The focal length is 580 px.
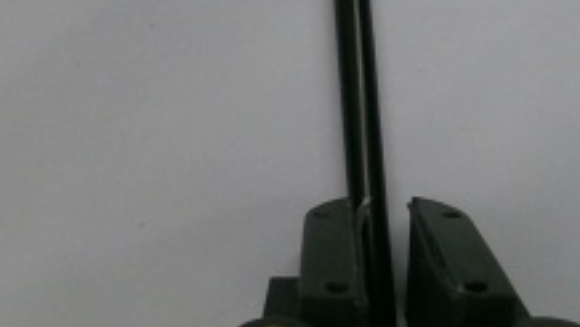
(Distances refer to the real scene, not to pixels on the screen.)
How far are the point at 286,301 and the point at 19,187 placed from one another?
0.07 m

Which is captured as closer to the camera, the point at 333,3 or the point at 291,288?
the point at 291,288

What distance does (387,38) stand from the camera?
119 mm

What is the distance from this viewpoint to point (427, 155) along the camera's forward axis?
4.46 inches

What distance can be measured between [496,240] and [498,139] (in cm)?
2.0

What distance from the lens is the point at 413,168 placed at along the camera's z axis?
0.370 feet

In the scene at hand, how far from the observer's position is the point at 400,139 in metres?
0.11

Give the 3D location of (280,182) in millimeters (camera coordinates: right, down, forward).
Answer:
(-2, 4, 114)

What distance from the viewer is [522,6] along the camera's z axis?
0.12 meters

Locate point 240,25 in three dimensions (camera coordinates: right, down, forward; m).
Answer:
(-0.010, -0.028, 0.122)

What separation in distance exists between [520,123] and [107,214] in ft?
0.27

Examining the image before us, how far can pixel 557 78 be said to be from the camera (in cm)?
11.5

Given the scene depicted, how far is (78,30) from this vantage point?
0.12m

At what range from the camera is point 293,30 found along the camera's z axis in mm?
121

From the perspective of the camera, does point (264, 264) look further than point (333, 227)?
Yes

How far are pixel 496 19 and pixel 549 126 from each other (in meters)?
0.02
